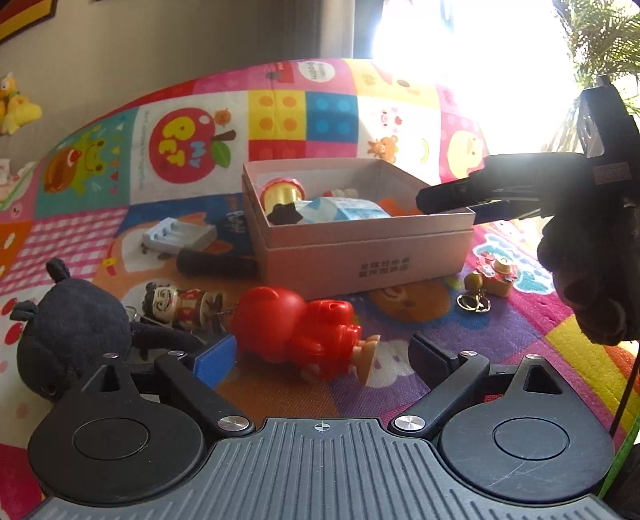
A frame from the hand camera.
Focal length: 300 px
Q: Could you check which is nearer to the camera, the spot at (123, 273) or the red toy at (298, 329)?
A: The red toy at (298, 329) is closer to the camera.
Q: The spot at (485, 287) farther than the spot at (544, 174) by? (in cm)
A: Around 13.8 cm, I think.
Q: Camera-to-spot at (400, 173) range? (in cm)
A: The spot at (400, 173) sits about 36.1 cm away.
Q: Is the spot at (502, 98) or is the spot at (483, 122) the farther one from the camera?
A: The farther one is the spot at (502, 98).
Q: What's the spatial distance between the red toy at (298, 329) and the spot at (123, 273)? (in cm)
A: About 21.5 cm.
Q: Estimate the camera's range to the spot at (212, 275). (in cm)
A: That's 26.0 cm.
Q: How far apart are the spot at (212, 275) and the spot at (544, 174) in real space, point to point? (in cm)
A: It's about 26.5 cm.
